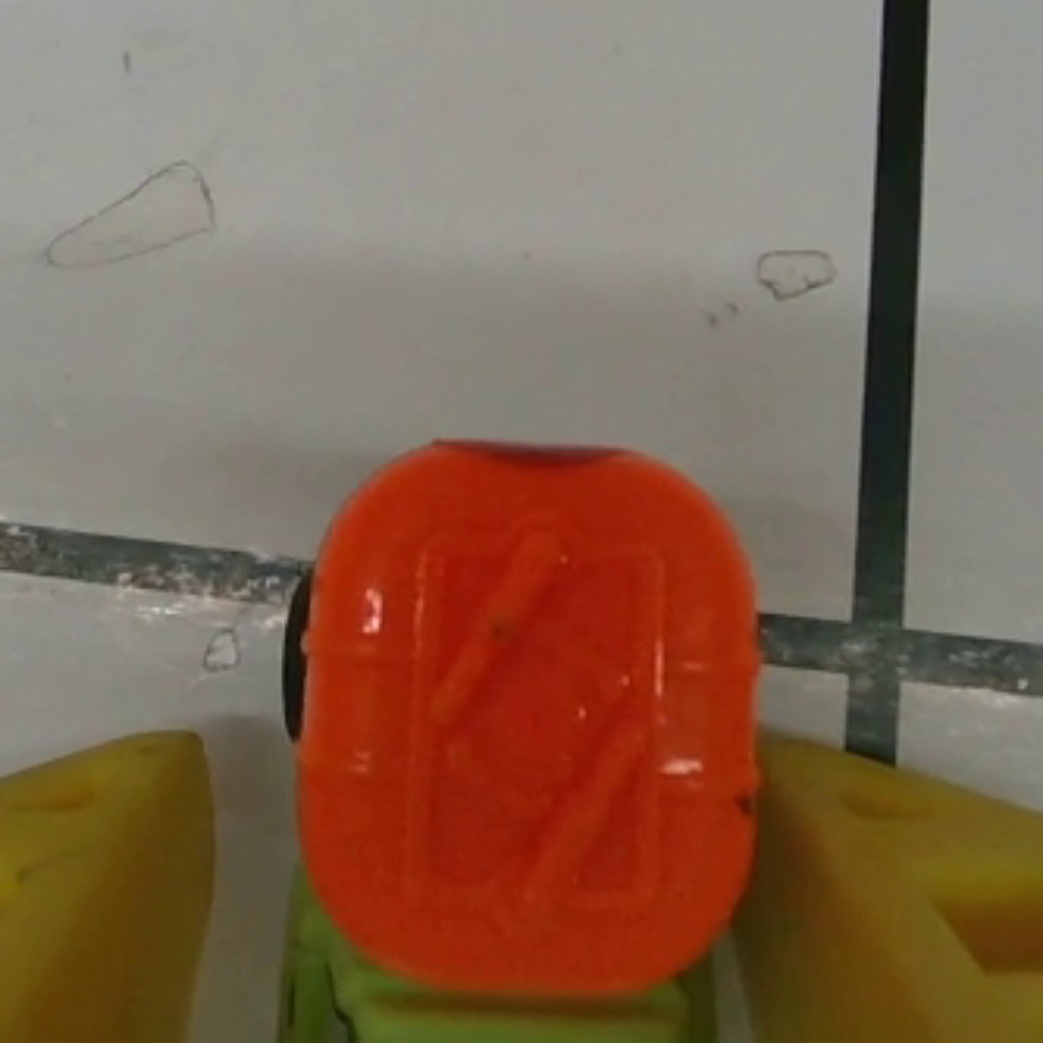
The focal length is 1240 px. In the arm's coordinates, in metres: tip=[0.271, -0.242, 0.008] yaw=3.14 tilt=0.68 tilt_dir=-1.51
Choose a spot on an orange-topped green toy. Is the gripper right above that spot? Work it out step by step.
Orange-topped green toy: pixel (527, 715)
Spot straight below the gripper: (469, 796)
Offset right in the image ~ 0.004 m
Offset up in the image ~ 0.008 m
Image right, in the arm's axes = (cos(yaw), sin(yaw)) = (cos(3.14), sin(3.14)) = (-1.000, 0.002)
Image up, in the arm's axes = (-sin(yaw), cos(yaw)) = (-0.002, -1.000)
Move = offset right * image right + offset up * image up = 0.004 * (-1.000, 0.002) + 0.008 * (-0.002, -1.000) = (-0.004, -0.008) m
Goal = tip + move = (0.271, -0.242) + (-0.004, -0.008) = (0.267, -0.250) m
Length of the move = sqrt((-0.004)**2 + (-0.008)**2) = 0.009 m
Lined up (within 0.02 m)? 0.009 < 0.02, so yes
